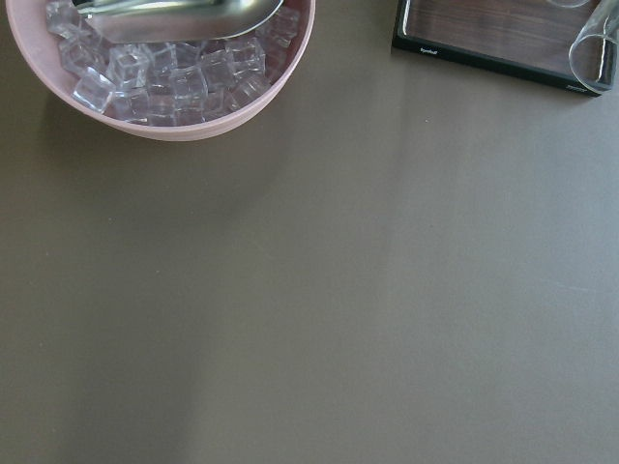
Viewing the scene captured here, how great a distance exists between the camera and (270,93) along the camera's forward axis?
0.287 m

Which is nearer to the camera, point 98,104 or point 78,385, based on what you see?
point 98,104

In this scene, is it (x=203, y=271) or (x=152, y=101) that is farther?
(x=203, y=271)

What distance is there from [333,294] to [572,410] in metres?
0.227

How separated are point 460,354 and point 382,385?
0.072 m

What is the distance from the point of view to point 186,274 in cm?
35.9

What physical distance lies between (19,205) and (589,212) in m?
0.487

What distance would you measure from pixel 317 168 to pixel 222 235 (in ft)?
0.323

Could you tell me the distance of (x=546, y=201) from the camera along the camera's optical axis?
1.325 feet

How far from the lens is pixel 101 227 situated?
35.7 cm

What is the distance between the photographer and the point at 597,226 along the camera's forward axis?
0.406m

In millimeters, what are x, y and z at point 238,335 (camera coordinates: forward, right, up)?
(357, -58, -84)

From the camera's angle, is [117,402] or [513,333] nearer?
[117,402]

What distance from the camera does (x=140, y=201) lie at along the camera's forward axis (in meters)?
0.364

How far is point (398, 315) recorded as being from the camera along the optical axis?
0.374 meters

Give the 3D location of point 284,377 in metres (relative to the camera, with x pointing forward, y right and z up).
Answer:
(0.356, -0.021, -0.117)

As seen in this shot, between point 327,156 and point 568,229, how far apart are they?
8.94 inches

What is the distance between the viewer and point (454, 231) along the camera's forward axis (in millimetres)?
390

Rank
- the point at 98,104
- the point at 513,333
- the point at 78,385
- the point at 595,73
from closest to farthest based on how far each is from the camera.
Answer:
the point at 98,104, the point at 78,385, the point at 513,333, the point at 595,73

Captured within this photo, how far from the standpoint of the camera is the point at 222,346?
355mm

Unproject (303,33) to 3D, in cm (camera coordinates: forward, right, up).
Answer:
(30.2, -0.5, 13.3)

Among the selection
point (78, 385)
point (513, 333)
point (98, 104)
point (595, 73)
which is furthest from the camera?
point (595, 73)

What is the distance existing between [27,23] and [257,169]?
0.185 m
